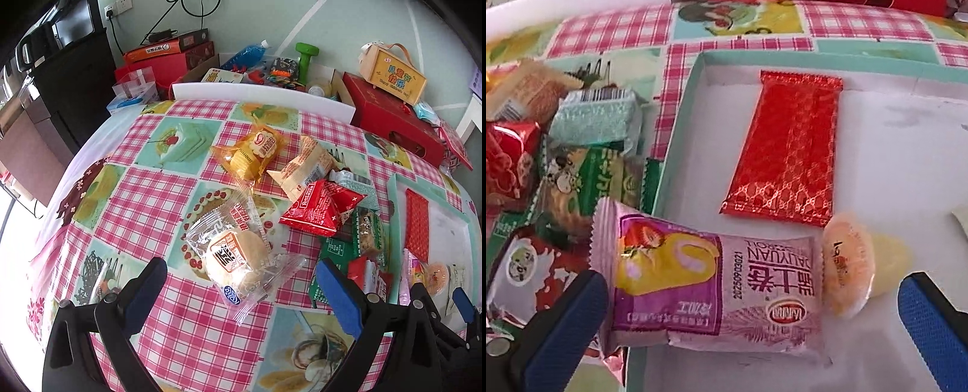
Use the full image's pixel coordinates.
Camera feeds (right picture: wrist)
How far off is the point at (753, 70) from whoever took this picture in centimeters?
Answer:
approximately 24.5cm
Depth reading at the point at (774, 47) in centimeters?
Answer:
approximately 27.3cm
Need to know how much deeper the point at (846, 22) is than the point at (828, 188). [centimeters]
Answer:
approximately 9.4cm
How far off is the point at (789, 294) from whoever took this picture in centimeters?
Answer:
approximately 13.6cm
